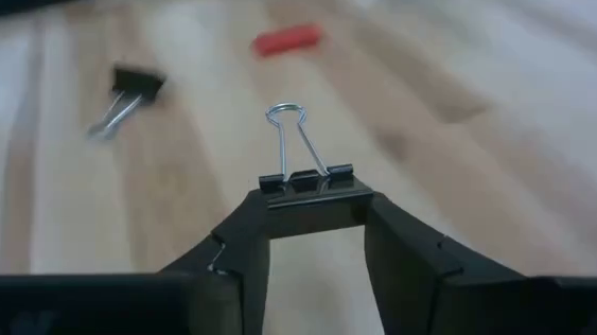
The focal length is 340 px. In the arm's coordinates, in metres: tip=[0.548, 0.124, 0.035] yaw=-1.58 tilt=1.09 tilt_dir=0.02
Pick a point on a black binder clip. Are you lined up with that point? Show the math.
Black binder clip: at (305, 180)
Where the gripper would land if lowered straight down: (316, 204)
Error right in the picture ≈ -0.003 m
Error up in the picture ≈ 0.007 m
Picture right, in the arm's axes = (cos(yaw), sin(yaw)) = (cos(-1.58), sin(-1.58)) = (-0.009, -1.000)
Picture up, in the arm's axes = (-sin(yaw), cos(yaw)) = (1.000, -0.009)
Move = error right × picture right + error up × picture up = -0.003 × (-0.009, -1.000) + 0.007 × (1.000, -0.009) = (0.007, 0.003) m
Target = tip + move = (0.548, 0.124) + (0.007, 0.003) = (0.555, 0.127) m
Length of the move = √(0.007² + 0.003²) = 0.008 m
Lined up (within 0.02 m)? 0.008 < 0.02, so yes
